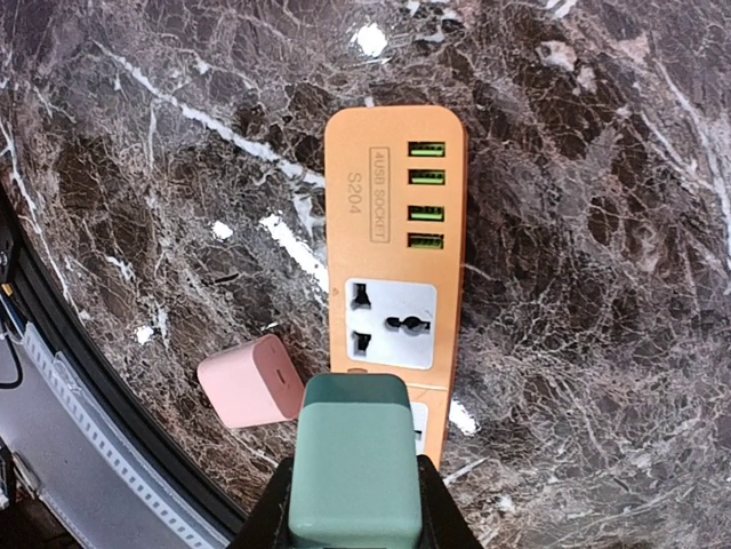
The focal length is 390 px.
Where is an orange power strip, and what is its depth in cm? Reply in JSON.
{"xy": [394, 159], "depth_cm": 12.8}
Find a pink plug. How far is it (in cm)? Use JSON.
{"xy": [252, 383], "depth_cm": 17.8}
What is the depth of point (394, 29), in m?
0.143
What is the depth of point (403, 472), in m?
0.070
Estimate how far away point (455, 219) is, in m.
0.127
